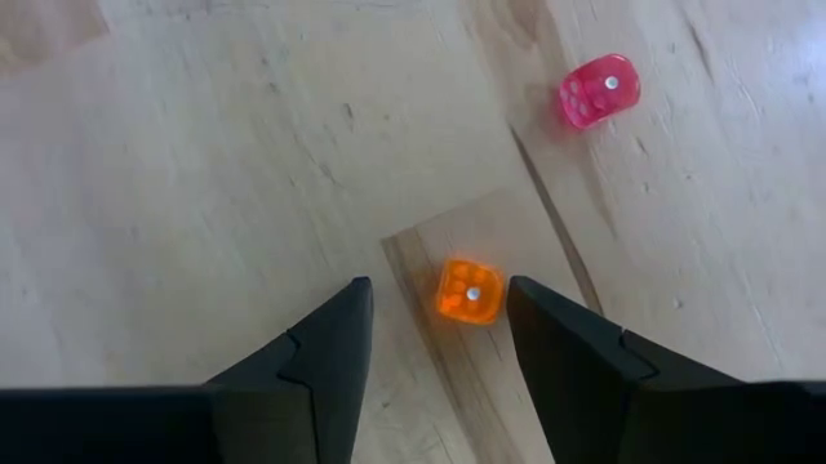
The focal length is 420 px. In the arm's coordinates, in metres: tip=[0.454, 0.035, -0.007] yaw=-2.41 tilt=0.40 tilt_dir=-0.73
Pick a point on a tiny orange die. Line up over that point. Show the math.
Tiny orange die: pixel (471, 285)
Going straight down, the gripper lands at: (452, 300)
Offset right in the image ≈ 0.005 m
Offset up in the image ≈ 0.004 m
Image right, in the arm's axes = (cos(yaw), sin(yaw)) = (cos(-2.41), sin(-2.41)) = (-0.744, -0.668)
Image up, in the arm's axes = (-sin(yaw), cos(yaw)) = (0.668, -0.744)
Move = offset right × image right + offset up × image up = 0.005 × (-0.744, -0.668) + 0.004 × (0.668, -0.744) = (-0.001, -0.006) m
New position = tip + move = (0.454, 0.035) + (-0.001, -0.006) = (0.453, 0.029) m
Length of the move = √((-0.001)² + (-0.006)²) = 0.006 m
Lined up already (within 0.02 m)? 0.006 < 0.02, so yes
